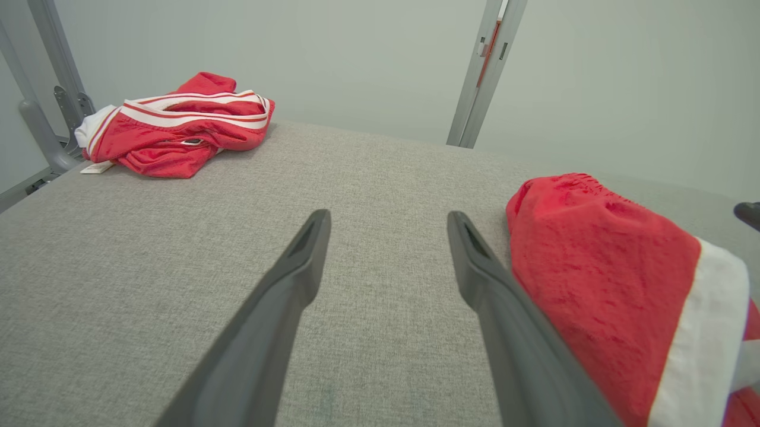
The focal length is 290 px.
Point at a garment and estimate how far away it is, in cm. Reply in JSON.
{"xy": [159, 134], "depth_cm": 29.1}
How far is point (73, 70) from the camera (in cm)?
69.3
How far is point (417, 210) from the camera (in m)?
0.284
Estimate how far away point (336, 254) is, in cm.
22.7
